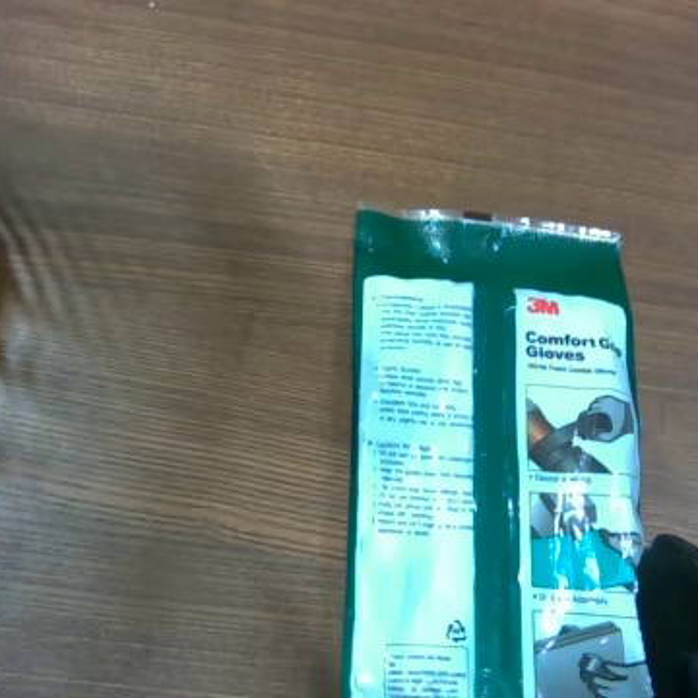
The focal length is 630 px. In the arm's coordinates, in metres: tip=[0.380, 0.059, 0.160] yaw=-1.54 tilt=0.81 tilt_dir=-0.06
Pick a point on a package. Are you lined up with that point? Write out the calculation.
Package: pixel (495, 474)
Going straight down, the gripper lands at: (273, 577)
Error right in the picture ≈ 0.092 m
Error up in the picture ≈ 0.042 m
Picture right, in the arm's axes = (cos(yaw), sin(yaw)) = (cos(-1.54), sin(-1.54)) = (0.031, -1.000)
Picture up, in the arm's axes = (-sin(yaw), cos(yaw)) = (1.000, 0.031)
Move = error right × picture right + error up × picture up = 0.092 × (0.031, -1.000) + 0.042 × (1.000, 0.031) = (0.045, -0.091) m
New position = tip + move = (0.380, 0.059) + (0.045, -0.091) = (0.425, -0.032) m
Length of the move = √(0.045² + (-0.091)²) = 0.102 m
Lined up (within 0.02 m)? 0.102 ≥ 0.02, so no
